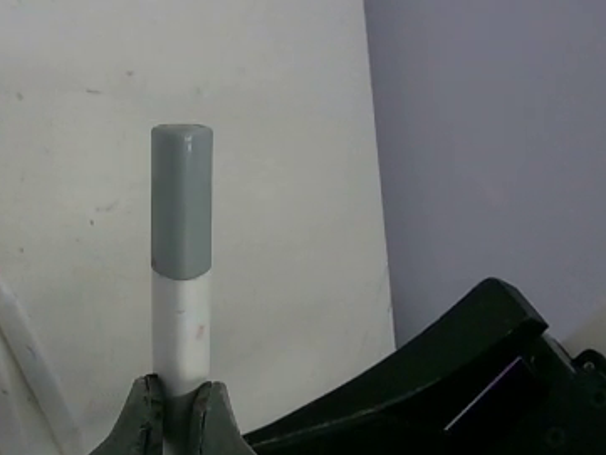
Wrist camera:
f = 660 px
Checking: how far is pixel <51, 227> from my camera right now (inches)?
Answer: ~11.6 inches.
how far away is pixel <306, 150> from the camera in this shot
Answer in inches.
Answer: ~21.2 inches.
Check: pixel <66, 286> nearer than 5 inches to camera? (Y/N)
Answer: N.
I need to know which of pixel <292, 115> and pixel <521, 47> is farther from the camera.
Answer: Pixel <521, 47>.
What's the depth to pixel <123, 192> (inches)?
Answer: ~13.4 inches.
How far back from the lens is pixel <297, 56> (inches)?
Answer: ~21.2 inches.
